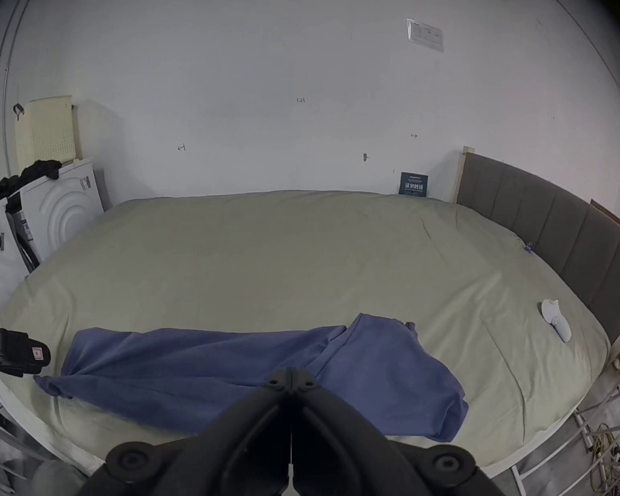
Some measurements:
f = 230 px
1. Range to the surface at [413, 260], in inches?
Approx. 21.8 in.
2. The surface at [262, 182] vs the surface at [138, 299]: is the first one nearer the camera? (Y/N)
N.
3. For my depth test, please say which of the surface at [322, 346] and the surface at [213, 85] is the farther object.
The surface at [213, 85].
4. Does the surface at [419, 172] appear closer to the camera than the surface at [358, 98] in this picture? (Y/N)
N.
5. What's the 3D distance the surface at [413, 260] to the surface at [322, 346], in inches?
Approx. 15.5 in.
